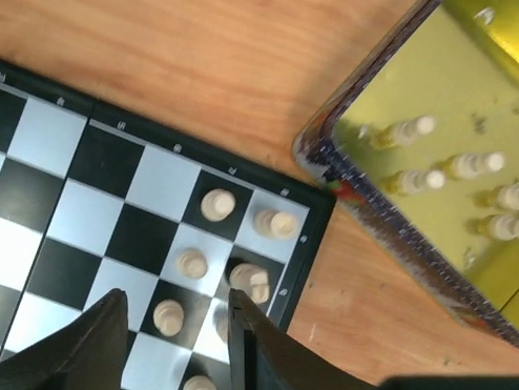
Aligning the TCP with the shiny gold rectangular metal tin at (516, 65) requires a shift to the right.
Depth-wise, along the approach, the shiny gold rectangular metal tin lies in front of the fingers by 17.7cm.
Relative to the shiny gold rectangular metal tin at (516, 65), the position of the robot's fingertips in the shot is lower.
